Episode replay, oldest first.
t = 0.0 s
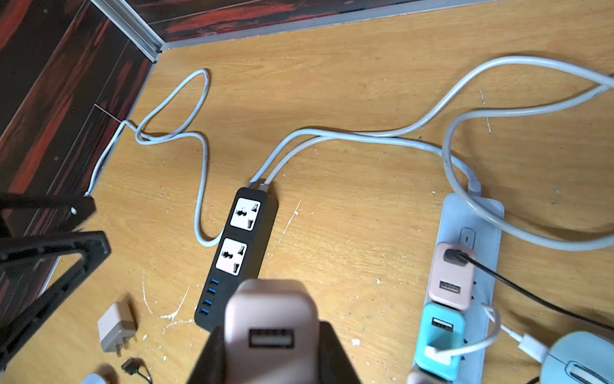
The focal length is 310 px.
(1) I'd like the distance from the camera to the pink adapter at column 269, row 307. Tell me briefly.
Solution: Around 8.4 cm.
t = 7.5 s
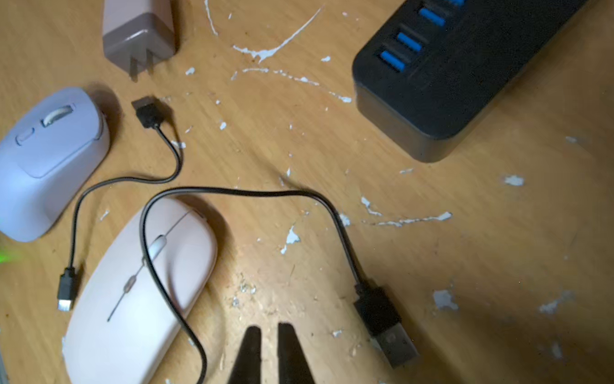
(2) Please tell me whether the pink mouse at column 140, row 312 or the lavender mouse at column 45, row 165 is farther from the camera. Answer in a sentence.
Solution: The lavender mouse is farther.
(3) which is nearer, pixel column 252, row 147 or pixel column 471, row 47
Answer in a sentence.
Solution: Pixel column 471, row 47 is in front.
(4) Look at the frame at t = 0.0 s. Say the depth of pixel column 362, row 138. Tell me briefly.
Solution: About 37.0 cm.
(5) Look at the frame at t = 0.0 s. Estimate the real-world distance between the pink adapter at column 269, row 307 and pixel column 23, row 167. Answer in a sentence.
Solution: They're about 67.6 cm apart.
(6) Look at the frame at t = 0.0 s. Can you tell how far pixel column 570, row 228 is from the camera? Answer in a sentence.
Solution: Pixel column 570, row 228 sits about 28.6 cm away.
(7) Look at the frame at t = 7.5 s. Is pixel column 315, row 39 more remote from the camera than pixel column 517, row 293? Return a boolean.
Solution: true
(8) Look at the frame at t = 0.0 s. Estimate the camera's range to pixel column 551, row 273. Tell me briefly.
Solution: Depth: 28.1 cm.
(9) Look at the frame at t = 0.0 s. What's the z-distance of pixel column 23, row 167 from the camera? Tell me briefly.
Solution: 50.3 cm.
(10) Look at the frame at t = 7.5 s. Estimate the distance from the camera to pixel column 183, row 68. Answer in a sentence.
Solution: Pixel column 183, row 68 sits about 18.5 cm away.
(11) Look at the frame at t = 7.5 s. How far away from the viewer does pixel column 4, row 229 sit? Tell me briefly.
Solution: Close to 17.9 cm.
